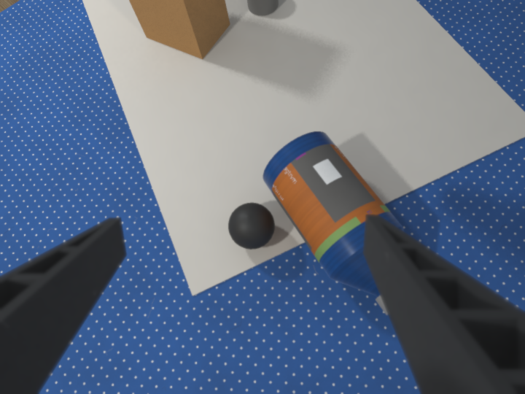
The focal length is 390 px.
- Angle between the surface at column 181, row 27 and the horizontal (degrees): 90
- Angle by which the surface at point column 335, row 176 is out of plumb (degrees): 79
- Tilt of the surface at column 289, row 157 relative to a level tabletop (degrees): 22
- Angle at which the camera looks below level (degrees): 65
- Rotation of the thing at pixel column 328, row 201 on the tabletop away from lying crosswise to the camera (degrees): 59
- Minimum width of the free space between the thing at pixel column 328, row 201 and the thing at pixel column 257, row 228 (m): 0.010
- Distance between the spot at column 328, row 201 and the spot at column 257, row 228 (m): 0.064
